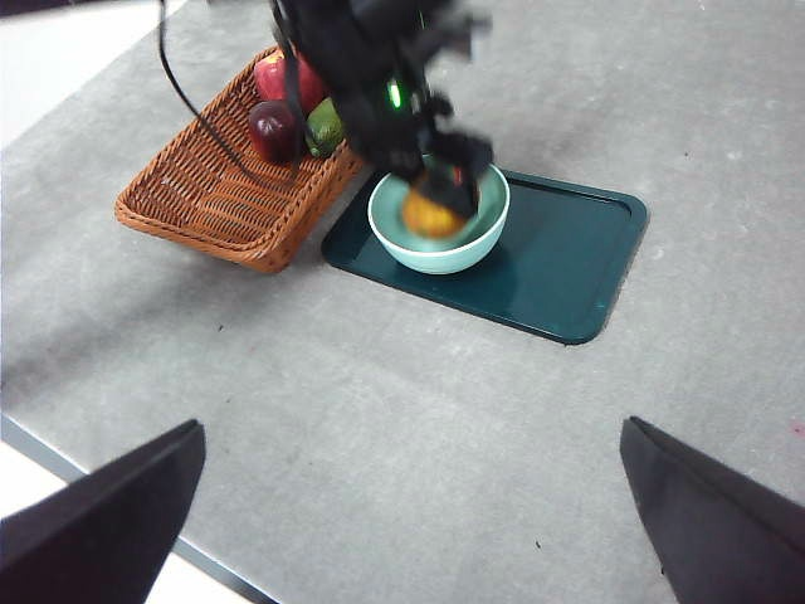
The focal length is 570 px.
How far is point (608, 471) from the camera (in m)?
0.380
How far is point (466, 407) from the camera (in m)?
0.424
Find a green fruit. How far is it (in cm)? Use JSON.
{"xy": [325, 125], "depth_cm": 56.1}
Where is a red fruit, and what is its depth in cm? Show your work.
Location: (274, 131)
Endpoints: (276, 101), (276, 162)
Apparent size = 162 - 101 = 61 px
Actual size ≈ 6.1 cm
Depth = focal length · actual size / apparent size = 570 · 6.1 / 61 = 57.0 cm
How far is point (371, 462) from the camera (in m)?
0.411
